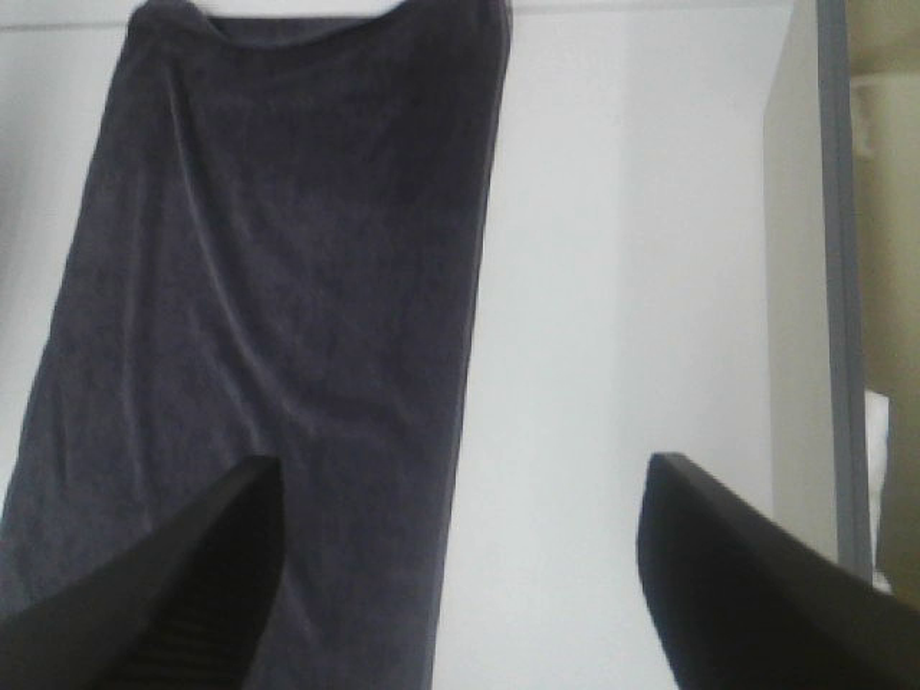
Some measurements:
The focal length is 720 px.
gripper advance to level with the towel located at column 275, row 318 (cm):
37
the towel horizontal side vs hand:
left
